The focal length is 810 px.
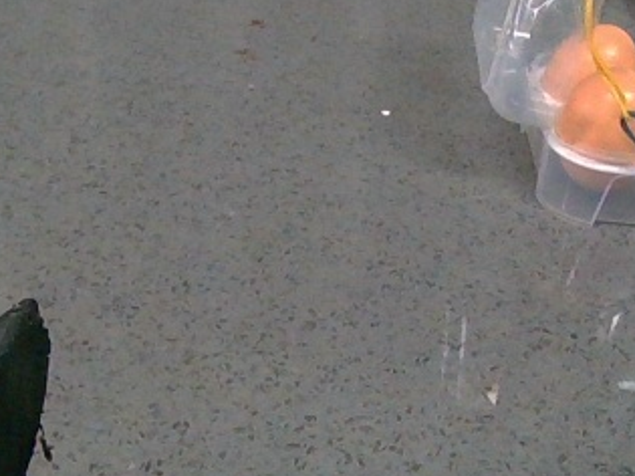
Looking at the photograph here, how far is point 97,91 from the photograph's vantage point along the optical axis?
41.6cm

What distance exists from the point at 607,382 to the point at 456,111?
186mm

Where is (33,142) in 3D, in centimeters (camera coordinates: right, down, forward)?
(-13.4, -4.5, 37.5)

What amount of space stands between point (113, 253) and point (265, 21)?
0.243 m

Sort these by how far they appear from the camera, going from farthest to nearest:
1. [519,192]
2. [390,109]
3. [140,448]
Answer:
[390,109] > [519,192] > [140,448]

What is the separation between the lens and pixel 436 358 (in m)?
0.283

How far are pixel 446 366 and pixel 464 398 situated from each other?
0.014 metres

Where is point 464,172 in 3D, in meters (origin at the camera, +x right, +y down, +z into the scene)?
(0.069, -0.031, 0.377)

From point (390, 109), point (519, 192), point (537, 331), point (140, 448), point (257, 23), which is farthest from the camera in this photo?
point (257, 23)

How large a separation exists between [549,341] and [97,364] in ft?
0.516

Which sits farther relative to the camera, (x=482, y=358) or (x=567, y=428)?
(x=482, y=358)

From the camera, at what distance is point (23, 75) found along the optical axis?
42.5cm

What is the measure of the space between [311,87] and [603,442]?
0.807 feet

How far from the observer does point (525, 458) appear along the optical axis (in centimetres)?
25.3

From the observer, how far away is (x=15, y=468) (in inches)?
3.63

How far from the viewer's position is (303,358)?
27.9cm

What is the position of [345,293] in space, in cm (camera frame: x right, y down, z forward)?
(1.0, 2.0, 30.6)

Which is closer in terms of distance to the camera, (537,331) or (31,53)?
(537,331)

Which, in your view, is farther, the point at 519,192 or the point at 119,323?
the point at 519,192

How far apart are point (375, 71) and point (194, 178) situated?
0.485 ft

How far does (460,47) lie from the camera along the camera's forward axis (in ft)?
1.599

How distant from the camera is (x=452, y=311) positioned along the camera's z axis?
30.2 centimetres

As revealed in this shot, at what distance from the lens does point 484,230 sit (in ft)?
1.122
